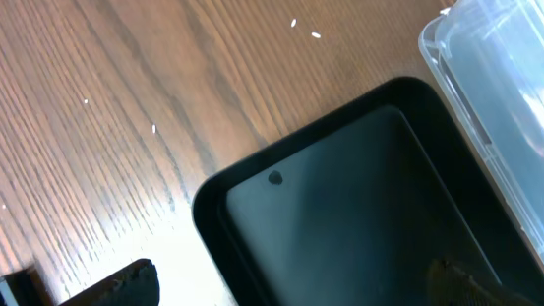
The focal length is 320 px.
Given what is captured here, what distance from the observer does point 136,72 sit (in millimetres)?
266

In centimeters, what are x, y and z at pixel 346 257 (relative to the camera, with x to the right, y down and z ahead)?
(5.9, 8.2, 24.4)

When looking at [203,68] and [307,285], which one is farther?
[203,68]

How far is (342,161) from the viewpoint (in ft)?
0.83

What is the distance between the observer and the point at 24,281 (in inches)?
9.44

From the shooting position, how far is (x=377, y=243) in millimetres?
245

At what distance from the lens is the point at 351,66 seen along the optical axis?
26.6 cm

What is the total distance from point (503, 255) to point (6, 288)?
358 mm

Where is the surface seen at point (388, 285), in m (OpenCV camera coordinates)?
(0.091, 0.104, 0.242)

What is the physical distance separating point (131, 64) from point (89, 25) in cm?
4.8

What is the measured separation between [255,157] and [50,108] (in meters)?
0.17

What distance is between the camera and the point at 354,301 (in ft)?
0.79

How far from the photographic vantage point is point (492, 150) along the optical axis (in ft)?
0.83

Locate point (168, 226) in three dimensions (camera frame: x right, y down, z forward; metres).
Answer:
(-0.080, 0.057, 0.251)

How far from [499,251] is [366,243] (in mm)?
100

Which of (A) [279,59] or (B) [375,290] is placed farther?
(A) [279,59]

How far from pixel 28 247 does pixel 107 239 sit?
0.06 m

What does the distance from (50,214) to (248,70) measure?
0.19m

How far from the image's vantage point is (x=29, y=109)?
262 millimetres

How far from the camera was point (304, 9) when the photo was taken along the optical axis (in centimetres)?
27.2
